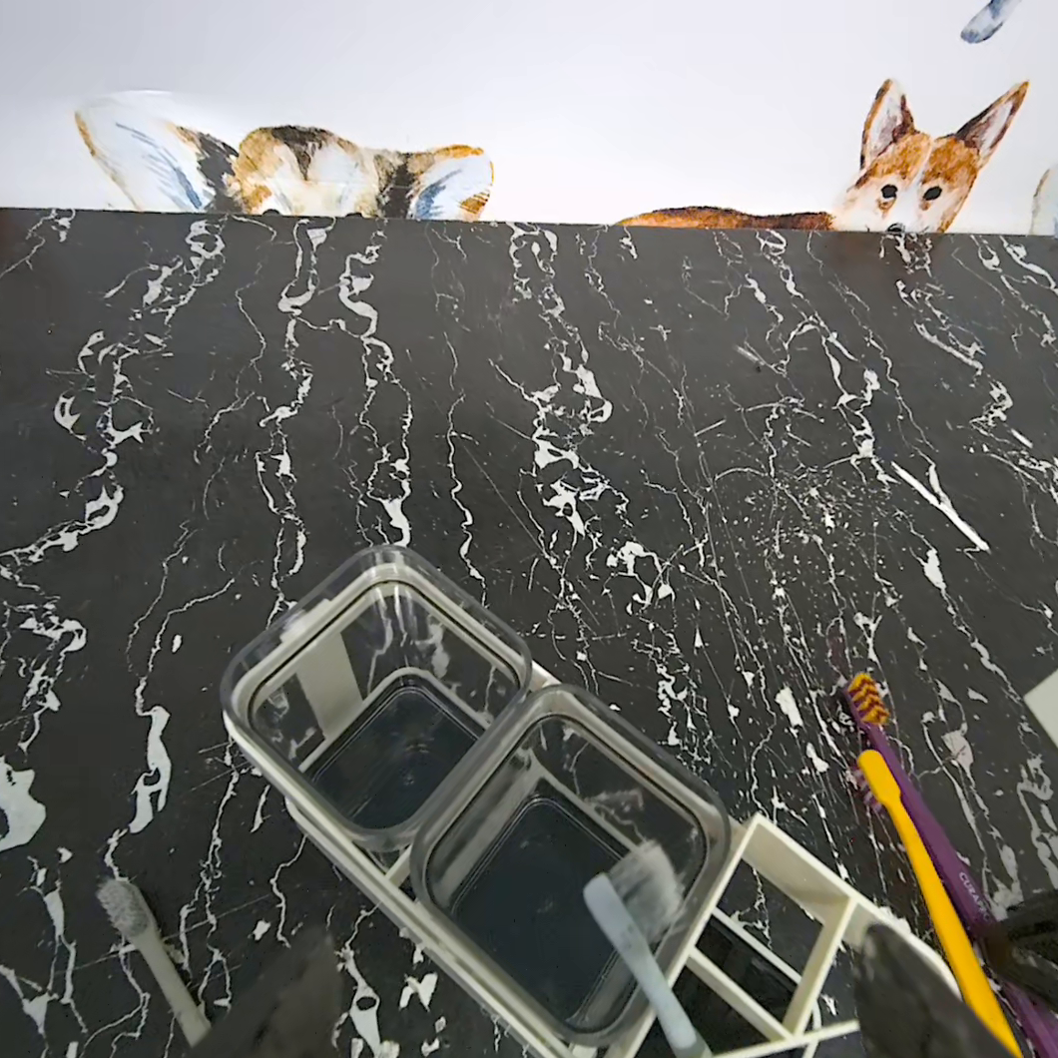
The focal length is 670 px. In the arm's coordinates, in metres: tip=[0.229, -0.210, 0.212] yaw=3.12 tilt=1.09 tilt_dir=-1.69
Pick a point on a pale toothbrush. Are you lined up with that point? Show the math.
Pale toothbrush: pixel (660, 986)
Going straight down, the gripper lands at: (507, 1041)
Gap right in the picture ≈ 0.029 m
Gap up in the picture ≈ 0.007 m
Picture right, in the arm's axes = (cos(yaw), sin(yaw)) = (cos(3.12), sin(3.12)) = (-1.000, 0.022)
Picture up, in the arm's axes = (-sin(yaw), cos(yaw)) = (-0.022, -1.000)
Move = gap right × picture right + gap up × picture up = 0.029 × (-1.000, 0.022) + 0.007 × (-0.022, -1.000) = (-0.029, -0.006) m
Goal = tip + move = (0.229, -0.210) + (-0.029, -0.006) = (0.200, -0.216) m
Length of the move = √((-0.029)² + (-0.006)²) = 0.030 m
Lined up (within 0.02 m)? 0.030 ≥ 0.02, so no
